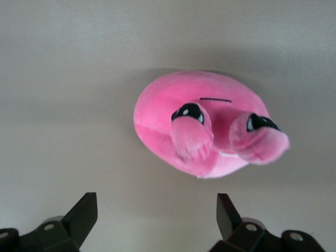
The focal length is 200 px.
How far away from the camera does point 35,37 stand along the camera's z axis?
0.31m

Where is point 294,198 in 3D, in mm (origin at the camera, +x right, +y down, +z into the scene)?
(263, 148, 426)

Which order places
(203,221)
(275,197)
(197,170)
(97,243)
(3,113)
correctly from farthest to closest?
(97,243), (203,221), (275,197), (3,113), (197,170)

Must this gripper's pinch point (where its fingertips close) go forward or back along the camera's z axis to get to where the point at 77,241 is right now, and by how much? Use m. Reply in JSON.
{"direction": "back", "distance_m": 0.043}

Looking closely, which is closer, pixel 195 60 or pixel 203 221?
pixel 195 60

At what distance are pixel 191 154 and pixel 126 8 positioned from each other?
24.2 cm

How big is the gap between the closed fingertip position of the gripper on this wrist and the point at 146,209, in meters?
0.30

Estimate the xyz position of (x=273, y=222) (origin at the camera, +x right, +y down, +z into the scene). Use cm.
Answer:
(23.4, 21.1, 45.3)

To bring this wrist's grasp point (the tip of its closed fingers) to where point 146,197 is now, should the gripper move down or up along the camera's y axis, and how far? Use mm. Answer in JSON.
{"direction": "down", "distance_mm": 83}

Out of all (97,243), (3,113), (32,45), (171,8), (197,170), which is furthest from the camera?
(97,243)

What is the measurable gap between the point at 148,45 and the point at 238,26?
138mm

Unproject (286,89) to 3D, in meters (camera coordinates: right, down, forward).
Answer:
(0.195, -0.064, 0.337)

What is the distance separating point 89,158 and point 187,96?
0.846 ft

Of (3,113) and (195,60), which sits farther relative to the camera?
(3,113)

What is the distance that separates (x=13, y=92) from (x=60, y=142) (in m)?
0.11

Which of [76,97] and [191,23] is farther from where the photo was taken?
[76,97]

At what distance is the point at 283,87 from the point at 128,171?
31.9cm

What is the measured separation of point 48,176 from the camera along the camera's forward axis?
0.41 metres

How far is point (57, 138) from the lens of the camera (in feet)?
1.23

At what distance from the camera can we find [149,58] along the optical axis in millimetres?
318

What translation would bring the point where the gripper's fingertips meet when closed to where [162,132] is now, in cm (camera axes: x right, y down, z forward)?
(0.2, -5.7, 7.3)

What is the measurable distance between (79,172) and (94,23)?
0.27m

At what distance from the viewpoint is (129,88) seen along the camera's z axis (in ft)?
1.11

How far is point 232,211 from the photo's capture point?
121mm

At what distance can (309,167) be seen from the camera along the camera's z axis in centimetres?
39.7

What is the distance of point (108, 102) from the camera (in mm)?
346

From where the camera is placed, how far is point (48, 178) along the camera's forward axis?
40.9cm
